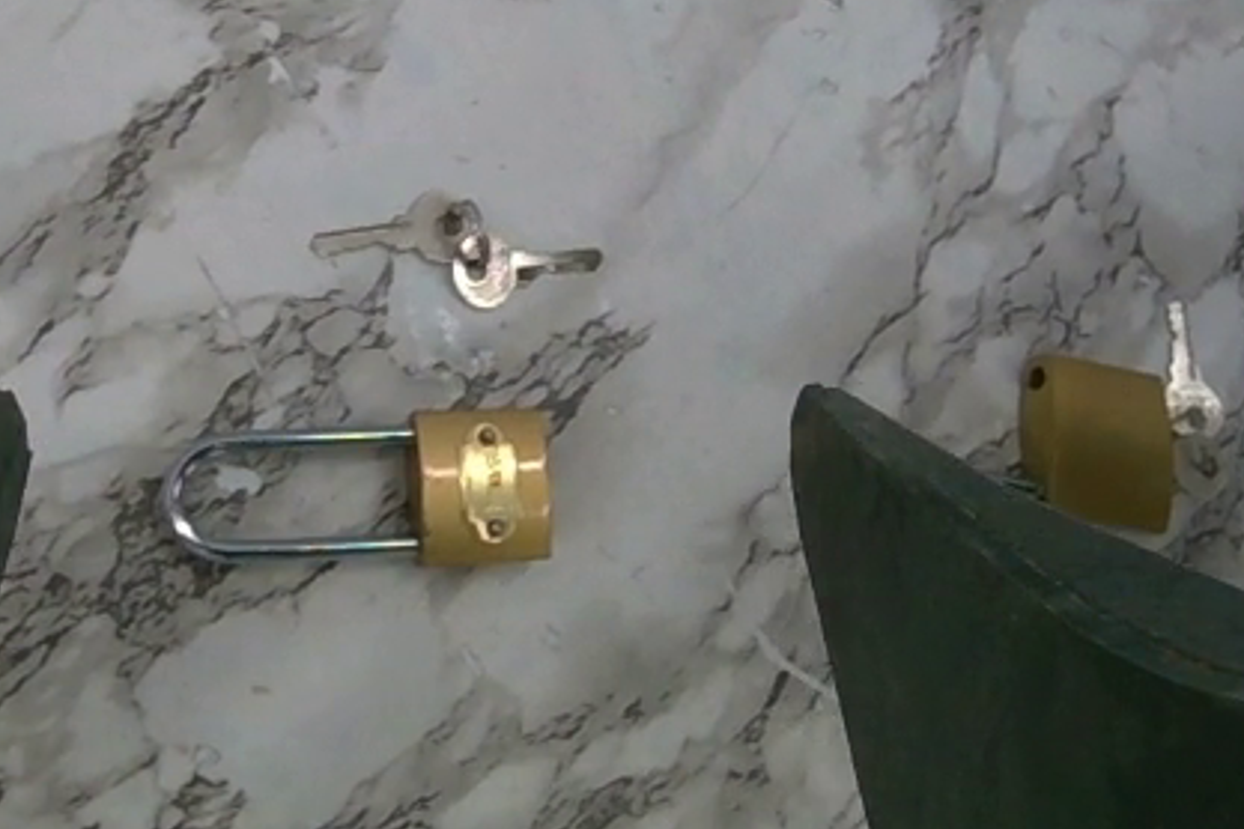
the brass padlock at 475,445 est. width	2.4 centimetres
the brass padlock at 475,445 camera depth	25.0 centimetres
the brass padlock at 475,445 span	7.4 centimetres
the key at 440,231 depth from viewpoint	27.3 centimetres
